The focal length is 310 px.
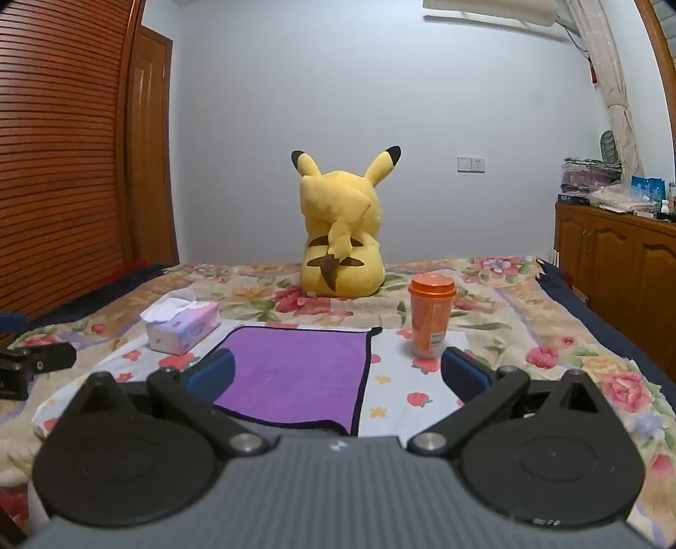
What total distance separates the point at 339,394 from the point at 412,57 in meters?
1.871

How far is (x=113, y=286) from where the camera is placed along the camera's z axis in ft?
2.694

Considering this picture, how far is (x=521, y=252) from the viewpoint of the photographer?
5.626ft

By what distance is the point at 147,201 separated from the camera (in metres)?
1.689

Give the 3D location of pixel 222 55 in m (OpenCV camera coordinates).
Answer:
(-0.795, -1.497, 1.613)

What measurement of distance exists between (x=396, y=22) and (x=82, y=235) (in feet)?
6.479

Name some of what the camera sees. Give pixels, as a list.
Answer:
- curtain (612, 85)
- wall-mounted air conditioner (490, 10)

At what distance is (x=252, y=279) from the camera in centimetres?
107.6

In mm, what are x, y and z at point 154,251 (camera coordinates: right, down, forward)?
(-1211, -166, 1777)

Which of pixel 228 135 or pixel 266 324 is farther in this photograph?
pixel 228 135

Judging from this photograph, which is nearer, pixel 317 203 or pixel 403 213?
pixel 317 203

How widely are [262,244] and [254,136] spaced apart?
2.285 feet

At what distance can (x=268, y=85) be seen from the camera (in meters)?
1.651

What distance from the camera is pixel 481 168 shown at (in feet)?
5.318

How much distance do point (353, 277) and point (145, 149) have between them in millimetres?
1700

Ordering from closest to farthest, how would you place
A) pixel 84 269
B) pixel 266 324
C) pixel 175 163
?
1. pixel 266 324
2. pixel 84 269
3. pixel 175 163

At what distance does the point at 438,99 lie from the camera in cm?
154.7

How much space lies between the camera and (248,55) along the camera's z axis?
5.245 feet
